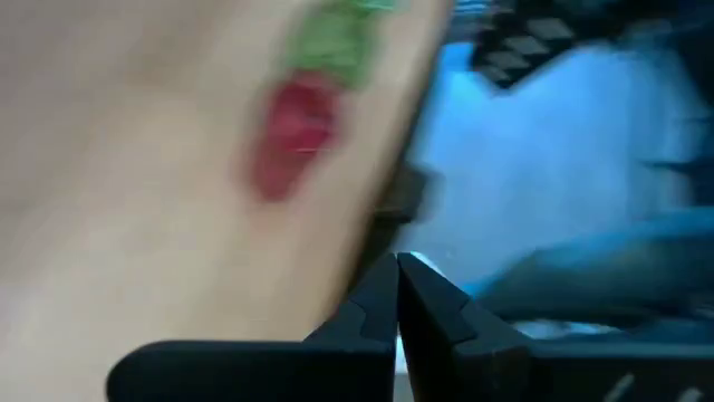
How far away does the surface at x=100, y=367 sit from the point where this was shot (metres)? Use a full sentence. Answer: The distance from the camera to the surface at x=100, y=367 is 0.238 metres.
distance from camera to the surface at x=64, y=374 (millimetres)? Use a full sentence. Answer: The surface at x=64, y=374 is at a depth of 229 millimetres.
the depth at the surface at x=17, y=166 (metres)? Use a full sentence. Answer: Relative to the camera, the surface at x=17, y=166 sits at a depth of 0.244 metres.
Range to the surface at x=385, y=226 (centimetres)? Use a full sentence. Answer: Looking through the camera, the surface at x=385, y=226 is about 32.8 centimetres away.
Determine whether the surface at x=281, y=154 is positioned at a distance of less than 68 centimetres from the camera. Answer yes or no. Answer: Yes
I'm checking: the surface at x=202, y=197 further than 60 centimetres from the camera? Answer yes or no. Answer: No
